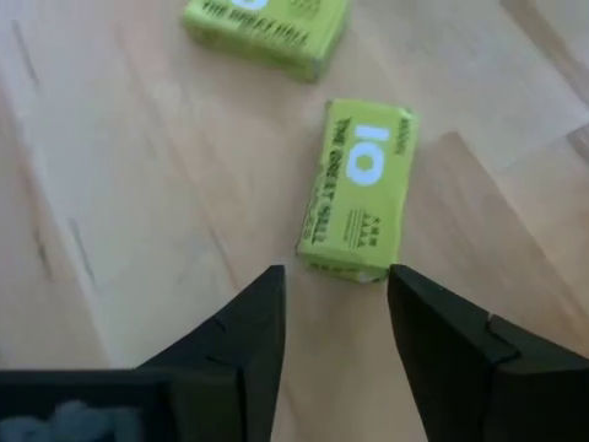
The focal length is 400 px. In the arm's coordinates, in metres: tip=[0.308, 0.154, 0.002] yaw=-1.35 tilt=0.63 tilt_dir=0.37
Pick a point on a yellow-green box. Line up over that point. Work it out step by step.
Yellow-green box: at (360, 184)
Spot straight below the gripper: (348, 292)
Gap right in the image ≈ 0.003 m
Gap up in the image ≈ 0.029 m
Image right, in the arm's axes = (cos(yaw), sin(yaw)) = (cos(-1.35), sin(-1.35)) = (0.219, -0.976)
Image up, in the arm's axes = (-sin(yaw), cos(yaw)) = (0.976, 0.219)
Move = gap right × image right + gap up × image up = 0.003 × (0.219, -0.976) + 0.029 × (0.976, 0.219) = (0.029, 0.003) m
Goal = tip + move = (0.308, 0.154) + (0.029, 0.003) = (0.337, 0.157) m
Length of the move = √(0.029² + 0.003²) = 0.029 m
Already lined up (within 0.02 m)? 0.029 ≥ 0.02, so no
